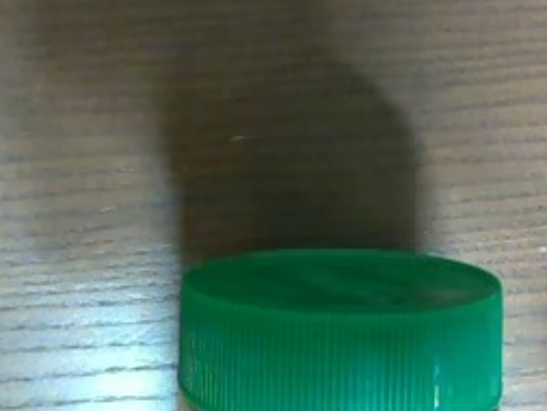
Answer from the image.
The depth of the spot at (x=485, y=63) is 7.0 in.
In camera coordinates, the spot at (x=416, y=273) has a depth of 6.0 in.
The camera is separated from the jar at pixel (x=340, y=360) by 4.7 in.
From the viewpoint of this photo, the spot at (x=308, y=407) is 4.7 in away.
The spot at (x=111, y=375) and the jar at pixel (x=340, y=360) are 3.2 in apart.
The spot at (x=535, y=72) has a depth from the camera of 7.1 in.
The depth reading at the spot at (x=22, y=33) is 6.6 in.
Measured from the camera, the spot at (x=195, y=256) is 7.0 in away.
